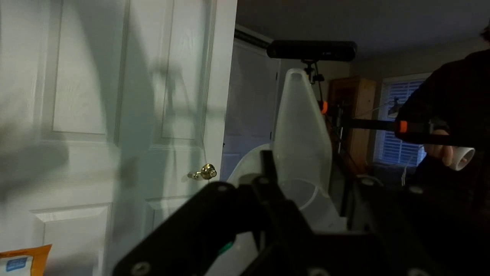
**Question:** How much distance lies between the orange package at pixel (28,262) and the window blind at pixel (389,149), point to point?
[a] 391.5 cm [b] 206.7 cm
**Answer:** a

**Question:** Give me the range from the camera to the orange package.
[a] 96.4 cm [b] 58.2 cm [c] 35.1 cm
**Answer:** c

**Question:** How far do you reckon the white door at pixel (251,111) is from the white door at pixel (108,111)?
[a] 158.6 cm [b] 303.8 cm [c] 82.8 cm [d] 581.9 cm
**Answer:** b

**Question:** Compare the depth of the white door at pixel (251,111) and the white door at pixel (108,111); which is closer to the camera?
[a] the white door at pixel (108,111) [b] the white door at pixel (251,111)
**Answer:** a

